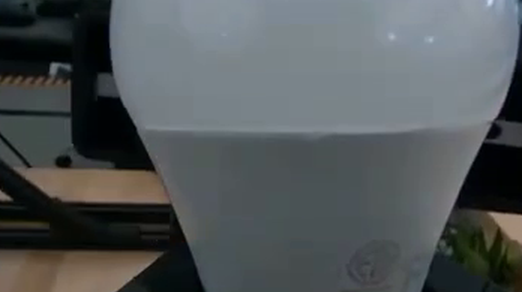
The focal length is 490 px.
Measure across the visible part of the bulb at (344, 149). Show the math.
Actual size ≈ 4.3 cm
Opposite edges: (147, 149), (477, 149)
Size in pixels = 477 - 147 = 330 px
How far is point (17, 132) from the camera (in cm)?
248.1
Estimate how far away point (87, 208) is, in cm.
62.3
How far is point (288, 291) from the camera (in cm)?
6.7
